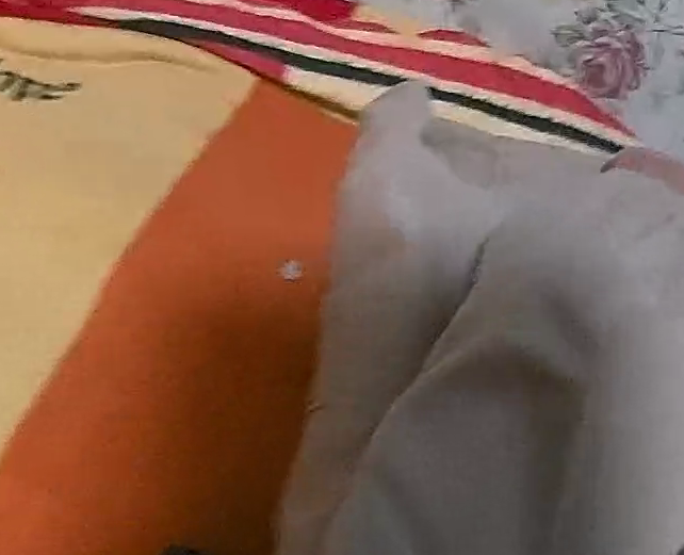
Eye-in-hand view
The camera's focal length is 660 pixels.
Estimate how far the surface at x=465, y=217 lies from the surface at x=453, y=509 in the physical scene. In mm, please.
Around 71 mm.

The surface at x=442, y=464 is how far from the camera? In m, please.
Around 0.095 m.

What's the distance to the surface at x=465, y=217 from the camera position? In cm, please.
Around 14.3 cm.

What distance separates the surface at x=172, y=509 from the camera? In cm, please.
Around 11.8 cm.

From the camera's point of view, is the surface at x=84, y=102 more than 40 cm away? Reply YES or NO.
NO.

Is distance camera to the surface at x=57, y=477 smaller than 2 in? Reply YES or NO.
NO.

